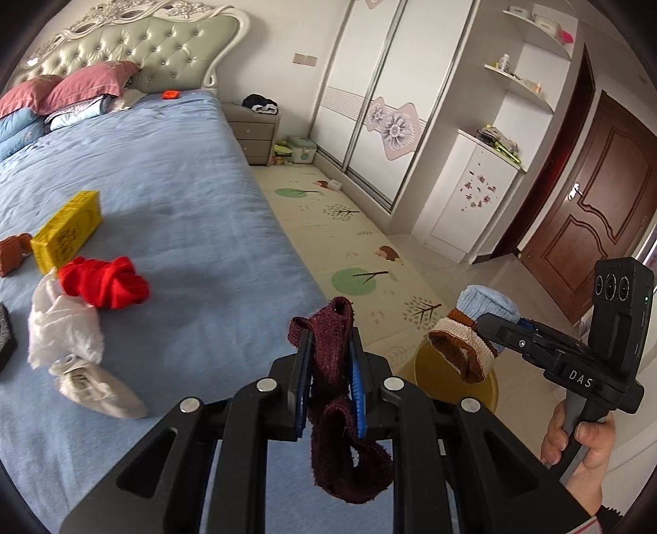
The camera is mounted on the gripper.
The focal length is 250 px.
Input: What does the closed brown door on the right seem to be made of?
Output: The door seems to be made of wood.
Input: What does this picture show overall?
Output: A bedroom seen from a gripper holding a dark red knitted item, with assorted things lying on a blue-covered bed and a second hand-held gripper holding a striped sock over a yellow bin.
Input: How much further from the camera does point (534, 218) appear to be than the blue bed @ (173, 197)? Report lengths in metres. Format: JSON
Output: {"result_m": 1.40}
Input: Compared to the dark red sock @ (333, 357), how much farther from the lens is point (264, 189)? Report lengths in metres. Format: JSON
Output: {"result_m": 1.34}
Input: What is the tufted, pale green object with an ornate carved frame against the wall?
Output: A headboard
Input: From the camera's viewpoint, is point (278, 109) closer in than point (487, 393)? Format: JSON
Output: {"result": false}
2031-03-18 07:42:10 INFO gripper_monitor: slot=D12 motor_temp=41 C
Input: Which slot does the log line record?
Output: The log line records slot D12.
Input: Checking: how far is point (410, 83) from my camera right now? Report lengths in metres. Format: JSON
Output: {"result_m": 1.07}
